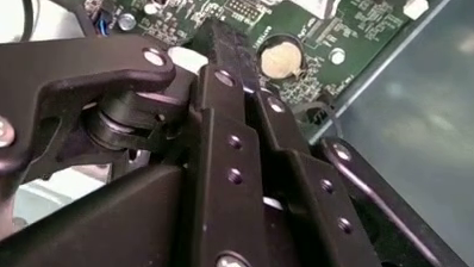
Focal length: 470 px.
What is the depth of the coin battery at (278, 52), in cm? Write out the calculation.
Real span ≈ 2.2 cm
Endpoints: (273, 36), (288, 78)
Span in the image = √((288 - 273)² + (78 - 36)²) = 45 px
Depth = focal length × real span / span in the image = 470 × 2.2 / 45 = 23.0 cm
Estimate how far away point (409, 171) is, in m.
0.19
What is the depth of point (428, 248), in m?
0.10
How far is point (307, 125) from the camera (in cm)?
24.9
